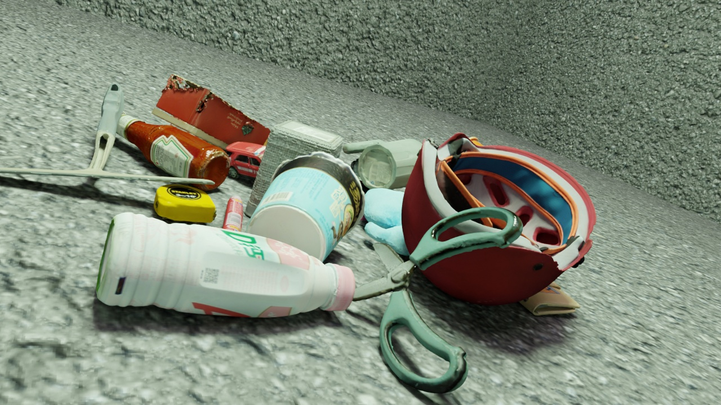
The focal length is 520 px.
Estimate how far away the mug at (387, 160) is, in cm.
87.7
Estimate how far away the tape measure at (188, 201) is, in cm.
54.8
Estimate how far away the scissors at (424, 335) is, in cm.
43.6
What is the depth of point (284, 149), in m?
0.592
